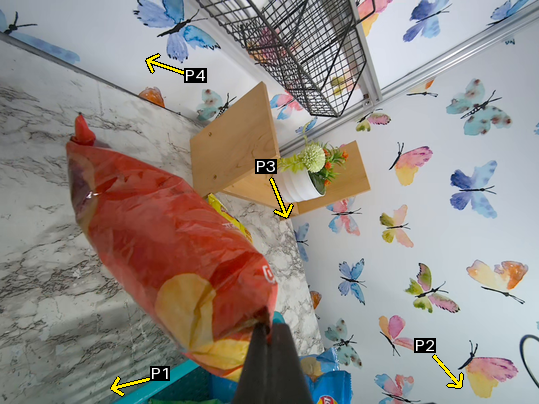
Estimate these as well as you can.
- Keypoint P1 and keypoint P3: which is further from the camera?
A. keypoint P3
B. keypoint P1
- A.
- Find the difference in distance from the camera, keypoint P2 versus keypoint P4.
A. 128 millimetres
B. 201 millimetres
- B.
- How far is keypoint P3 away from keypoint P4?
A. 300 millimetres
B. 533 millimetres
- B.
